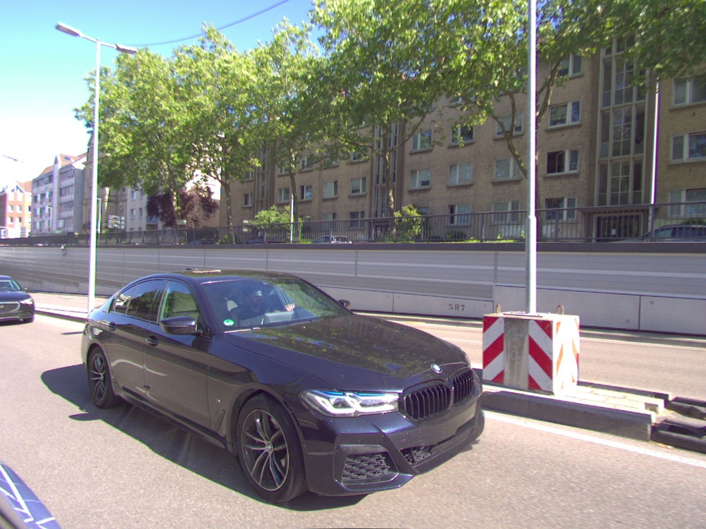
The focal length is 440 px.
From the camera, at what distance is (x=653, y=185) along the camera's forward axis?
22637 millimetres

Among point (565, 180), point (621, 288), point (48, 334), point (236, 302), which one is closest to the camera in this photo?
point (236, 302)

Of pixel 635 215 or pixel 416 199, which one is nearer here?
pixel 635 215

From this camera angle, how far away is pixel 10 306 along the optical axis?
43.7ft

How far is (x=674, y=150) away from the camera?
2220 centimetres

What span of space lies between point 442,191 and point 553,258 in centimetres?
1900

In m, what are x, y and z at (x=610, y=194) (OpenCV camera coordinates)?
(14.07, -3.73, 23.91)

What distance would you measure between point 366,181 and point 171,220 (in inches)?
1047

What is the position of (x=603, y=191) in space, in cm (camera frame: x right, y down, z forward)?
(1467, -412, 2551)

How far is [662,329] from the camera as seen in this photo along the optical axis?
428 inches

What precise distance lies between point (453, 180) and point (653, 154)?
11.9m

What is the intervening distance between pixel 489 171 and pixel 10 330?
25984 mm

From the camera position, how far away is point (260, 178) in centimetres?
4572

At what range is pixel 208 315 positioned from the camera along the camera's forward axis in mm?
5410

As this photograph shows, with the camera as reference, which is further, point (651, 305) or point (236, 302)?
point (651, 305)

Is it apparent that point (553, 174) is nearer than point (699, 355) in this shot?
No

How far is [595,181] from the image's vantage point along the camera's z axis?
24.2 metres

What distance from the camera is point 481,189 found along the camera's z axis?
29198 millimetres

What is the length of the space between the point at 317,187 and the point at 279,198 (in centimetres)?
589

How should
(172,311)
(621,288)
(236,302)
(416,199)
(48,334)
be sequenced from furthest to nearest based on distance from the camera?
(416,199), (621,288), (48,334), (172,311), (236,302)

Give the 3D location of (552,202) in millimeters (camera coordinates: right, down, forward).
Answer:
(13305, -4066, 29208)

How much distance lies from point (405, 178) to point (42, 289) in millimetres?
41841

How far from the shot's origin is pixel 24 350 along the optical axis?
8.62 meters
